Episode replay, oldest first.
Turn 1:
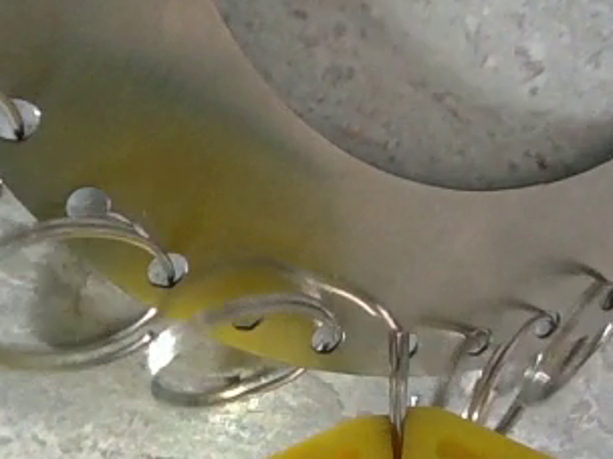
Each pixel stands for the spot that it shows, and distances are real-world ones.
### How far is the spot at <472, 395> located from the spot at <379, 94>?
5.0 centimeters

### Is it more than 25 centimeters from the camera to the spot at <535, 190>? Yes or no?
no

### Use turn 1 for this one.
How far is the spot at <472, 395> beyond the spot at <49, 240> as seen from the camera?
2.9 centimeters

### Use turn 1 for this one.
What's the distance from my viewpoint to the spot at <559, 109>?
10.3 centimeters

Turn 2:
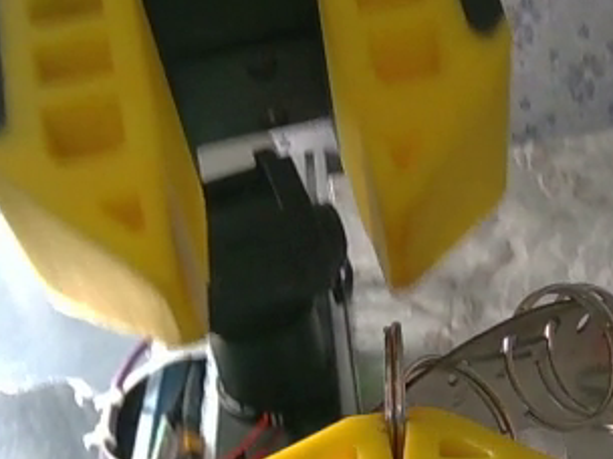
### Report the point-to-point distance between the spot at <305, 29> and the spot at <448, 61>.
6.1 centimeters

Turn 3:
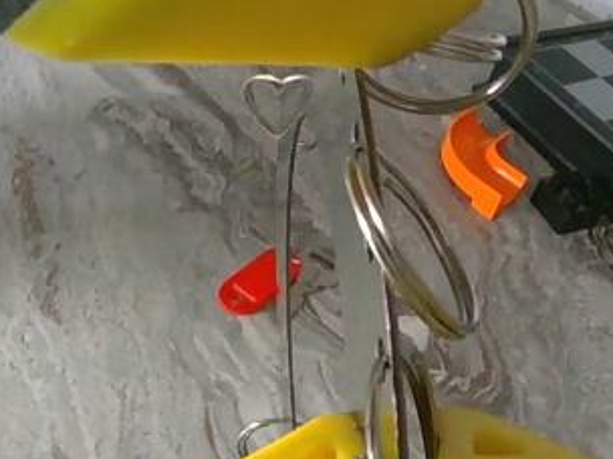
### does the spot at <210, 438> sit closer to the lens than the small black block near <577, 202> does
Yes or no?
yes

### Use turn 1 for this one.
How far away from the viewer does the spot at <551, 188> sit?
10.5 centimeters

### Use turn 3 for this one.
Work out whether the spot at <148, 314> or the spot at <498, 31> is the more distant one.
the spot at <498, 31>

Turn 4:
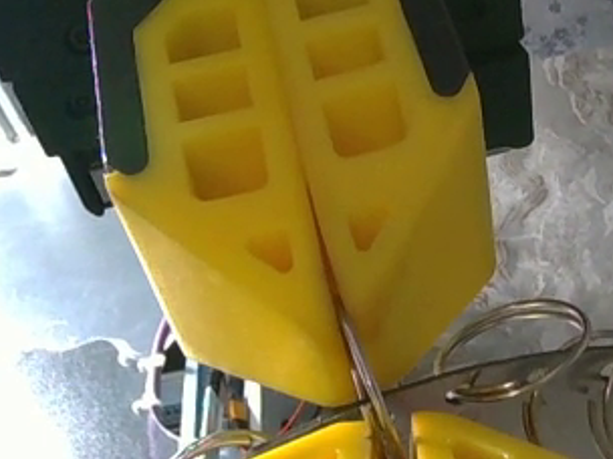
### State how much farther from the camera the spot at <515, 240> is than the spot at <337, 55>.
40.5 centimeters

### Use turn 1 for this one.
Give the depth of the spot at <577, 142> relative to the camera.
10.6 centimeters

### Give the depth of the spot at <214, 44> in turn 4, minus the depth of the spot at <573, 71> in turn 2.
-59.6 centimeters

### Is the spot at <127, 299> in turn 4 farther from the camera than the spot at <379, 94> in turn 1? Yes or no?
yes

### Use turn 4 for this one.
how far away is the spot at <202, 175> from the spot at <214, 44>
2.4 centimeters

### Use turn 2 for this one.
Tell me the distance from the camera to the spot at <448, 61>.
10.9 centimeters

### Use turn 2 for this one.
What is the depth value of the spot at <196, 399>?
49.6 centimeters

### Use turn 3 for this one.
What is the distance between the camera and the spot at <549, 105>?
49.9 centimeters

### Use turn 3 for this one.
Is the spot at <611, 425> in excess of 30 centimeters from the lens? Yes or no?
yes

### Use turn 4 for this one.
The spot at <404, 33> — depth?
10.8 centimeters

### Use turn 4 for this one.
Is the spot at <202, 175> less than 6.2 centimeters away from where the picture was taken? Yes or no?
no

